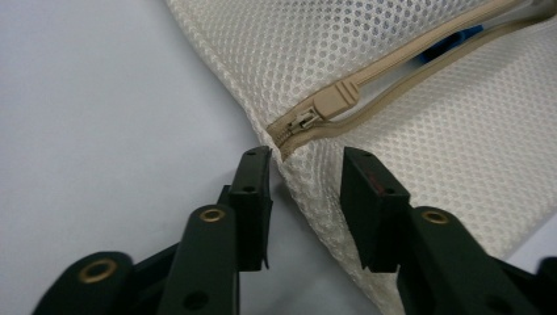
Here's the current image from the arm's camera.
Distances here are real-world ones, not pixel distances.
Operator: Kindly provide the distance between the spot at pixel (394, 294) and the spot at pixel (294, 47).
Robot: Around 92 millimeters.
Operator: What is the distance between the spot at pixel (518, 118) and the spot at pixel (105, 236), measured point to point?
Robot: Around 190 millimeters.
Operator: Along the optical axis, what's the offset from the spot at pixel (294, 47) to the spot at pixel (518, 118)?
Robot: Around 30 millimeters.
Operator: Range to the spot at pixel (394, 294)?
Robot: Around 86 millimeters.
